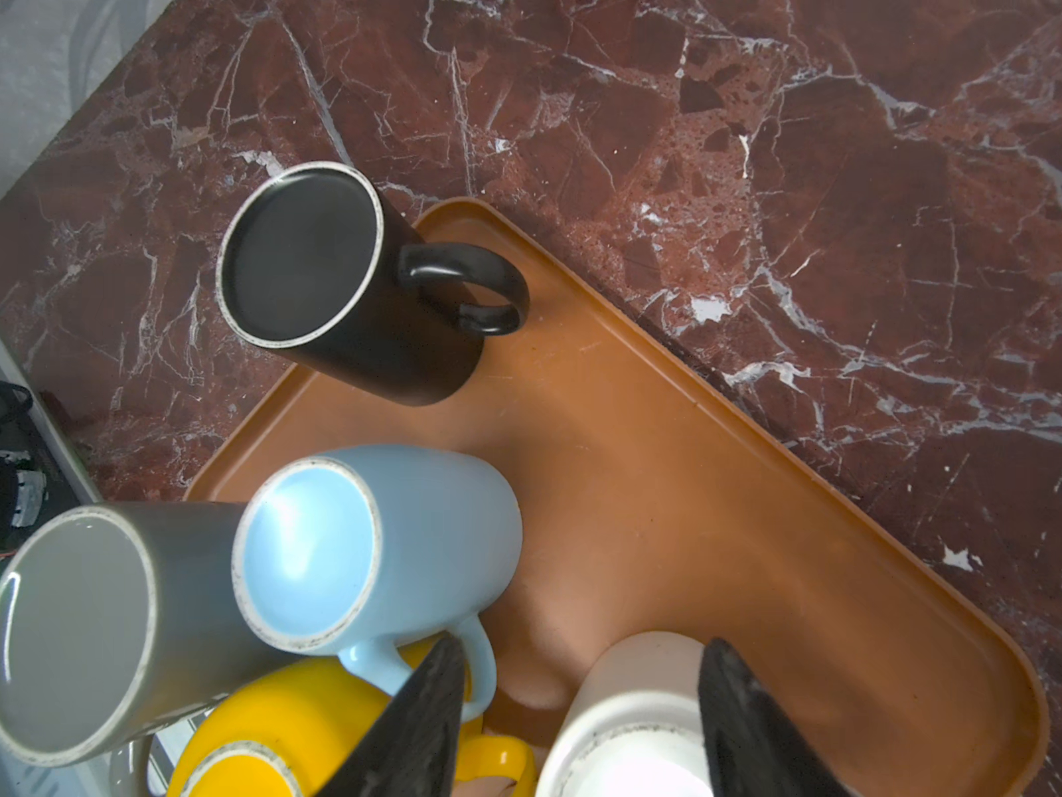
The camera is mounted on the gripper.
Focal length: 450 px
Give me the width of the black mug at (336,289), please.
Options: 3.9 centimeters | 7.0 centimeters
7.0 centimeters
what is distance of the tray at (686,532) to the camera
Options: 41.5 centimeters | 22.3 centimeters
22.3 centimeters
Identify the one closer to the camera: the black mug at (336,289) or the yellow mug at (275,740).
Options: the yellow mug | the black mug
the yellow mug
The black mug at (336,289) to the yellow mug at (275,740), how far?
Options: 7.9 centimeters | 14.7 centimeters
14.7 centimeters
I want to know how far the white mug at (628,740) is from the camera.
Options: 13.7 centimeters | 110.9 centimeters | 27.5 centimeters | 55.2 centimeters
13.7 centimeters
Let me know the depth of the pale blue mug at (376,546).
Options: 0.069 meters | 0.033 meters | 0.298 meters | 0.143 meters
0.143 meters
